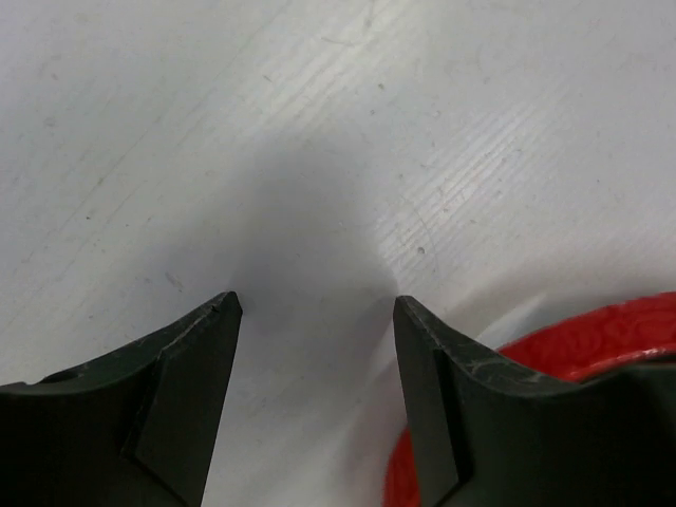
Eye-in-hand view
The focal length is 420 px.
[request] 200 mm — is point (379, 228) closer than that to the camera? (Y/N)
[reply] Y
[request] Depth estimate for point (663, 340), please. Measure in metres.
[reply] 0.135 m
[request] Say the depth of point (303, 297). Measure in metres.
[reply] 0.155 m
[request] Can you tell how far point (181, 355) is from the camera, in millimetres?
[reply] 98 mm
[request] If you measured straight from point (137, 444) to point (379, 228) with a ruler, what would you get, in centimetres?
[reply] 10.3 cm
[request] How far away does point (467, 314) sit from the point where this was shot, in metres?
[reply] 0.162 m
